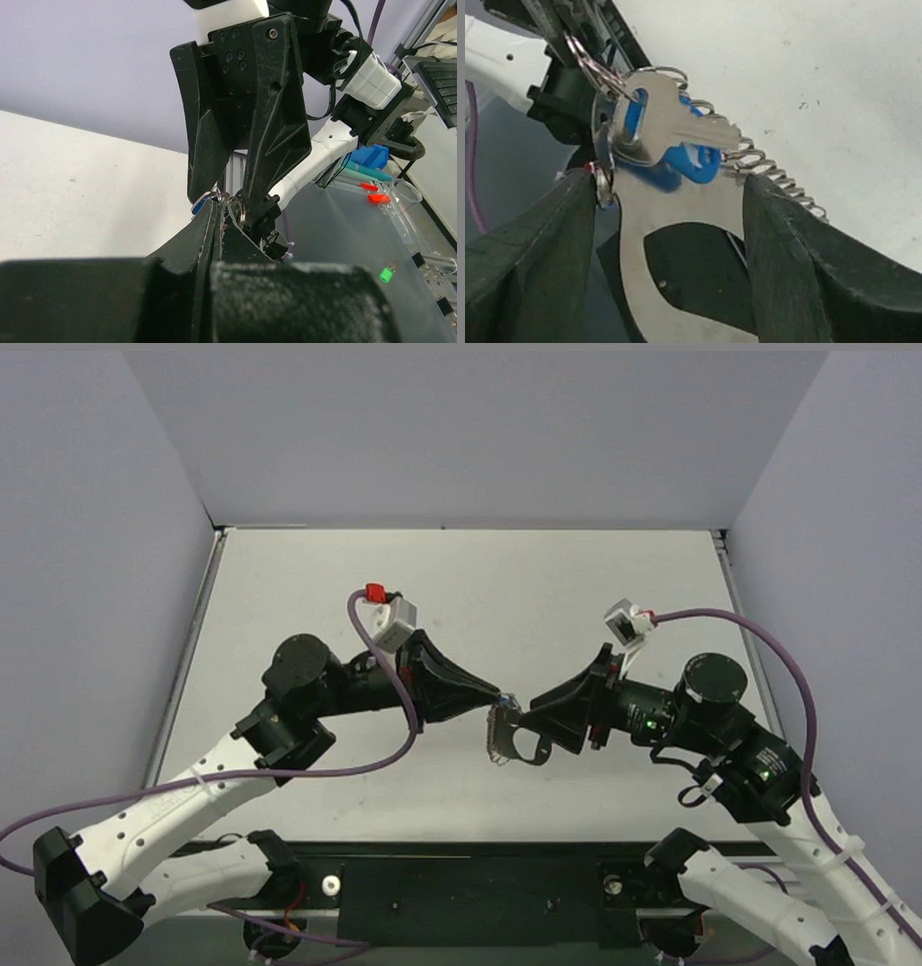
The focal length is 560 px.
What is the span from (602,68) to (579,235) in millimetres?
52

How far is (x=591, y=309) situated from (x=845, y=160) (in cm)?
30.3

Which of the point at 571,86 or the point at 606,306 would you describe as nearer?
the point at 571,86

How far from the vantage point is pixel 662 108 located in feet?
0.572

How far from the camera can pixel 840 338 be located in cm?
6.6

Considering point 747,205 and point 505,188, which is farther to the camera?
point 505,188

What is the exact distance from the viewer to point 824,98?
0.541 metres

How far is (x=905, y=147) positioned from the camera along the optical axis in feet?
1.579

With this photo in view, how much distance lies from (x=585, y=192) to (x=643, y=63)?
1.943 feet

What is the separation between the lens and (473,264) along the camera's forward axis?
0.280ft

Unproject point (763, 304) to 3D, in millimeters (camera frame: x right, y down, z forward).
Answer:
(14, 26, 117)

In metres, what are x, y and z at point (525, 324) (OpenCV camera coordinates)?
(-0.024, 0.021, 0.080)

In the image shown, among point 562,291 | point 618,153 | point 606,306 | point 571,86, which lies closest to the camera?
point 562,291

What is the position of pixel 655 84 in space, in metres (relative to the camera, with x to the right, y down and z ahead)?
(-0.012, -0.027, 0.173)

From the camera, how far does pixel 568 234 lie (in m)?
0.110

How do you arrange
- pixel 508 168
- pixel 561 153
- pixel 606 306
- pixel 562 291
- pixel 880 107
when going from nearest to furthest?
pixel 562 291, pixel 880 107, pixel 606 306, pixel 561 153, pixel 508 168

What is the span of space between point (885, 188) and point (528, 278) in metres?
0.437

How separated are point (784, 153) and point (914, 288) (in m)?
0.473

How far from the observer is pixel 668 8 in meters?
0.720

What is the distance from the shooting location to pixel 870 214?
476mm

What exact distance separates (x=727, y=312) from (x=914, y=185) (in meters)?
0.193

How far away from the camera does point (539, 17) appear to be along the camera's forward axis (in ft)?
0.476

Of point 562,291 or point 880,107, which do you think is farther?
point 880,107
